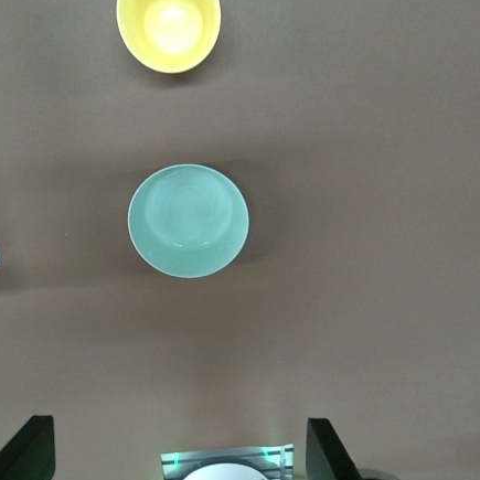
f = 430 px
shift to point the jaws at the cup seen at (170, 28) (centimeters; count left and down as positive) ... 2.6, -25.4
measured fingertip distance to the bowl seen at (188, 222) (centimeters) ... 33.2
fingertip plane to the cup seen at (170, 28) (centimeters) ... 24.4
